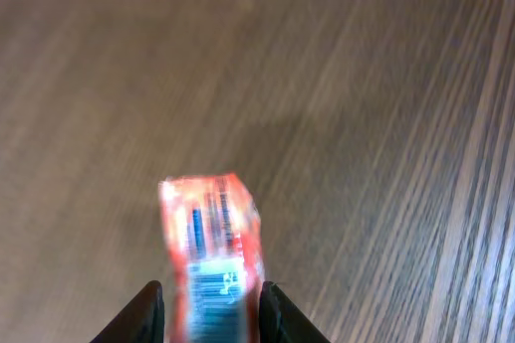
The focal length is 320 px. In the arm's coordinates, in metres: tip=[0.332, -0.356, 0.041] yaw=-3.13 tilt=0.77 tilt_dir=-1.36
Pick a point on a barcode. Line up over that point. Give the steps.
Barcode: pixel (217, 328)
Where the gripper would land: (210, 296)
Error right in the image ≈ 0.004 m
Error up in the image ≈ -0.008 m
Image right, in the arm's axes = (cos(yaw), sin(yaw)) = (cos(-3.13), sin(-3.13)) = (-1.000, -0.012)
Image up, in the arm's axes = (-sin(yaw), cos(yaw)) = (0.012, -1.000)
Move = error right × image right + error up × image up = 0.004 × (-1.000, -0.012) + (-0.008) × (0.012, -1.000) = (-0.004, 0.008) m
New position = tip + move = (0.332, -0.356) + (-0.004, 0.008) = (0.328, -0.348) m
Distance to move = √((-0.004)² + 0.008²) = 0.009 m
Lined up to begin with (within 0.02 m)? 0.009 < 0.02, so yes
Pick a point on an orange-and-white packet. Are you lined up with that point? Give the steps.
Orange-and-white packet: pixel (208, 210)
Where the gripper would land: (210, 296)
Error right in the image ≈ 0.002 m
Error up in the image ≈ 0.022 m
Image right, in the arm's axes = (cos(yaw), sin(yaw)) = (cos(-3.13), sin(-3.13)) = (-1.000, -0.012)
Image up, in the arm's axes = (-sin(yaw), cos(yaw)) = (0.012, -1.000)
Move = error right × image right + error up × image up = 0.002 × (-1.000, -0.012) + 0.022 × (0.012, -1.000) = (-0.002, -0.022) m
New position = tip + move = (0.332, -0.356) + (-0.002, -0.022) = (0.330, -0.378) m
Distance to move = √((-0.002)² + (-0.022)²) = 0.022 m
Lined up (within 0.02 m)? 0.022 ≥ 0.02, so no
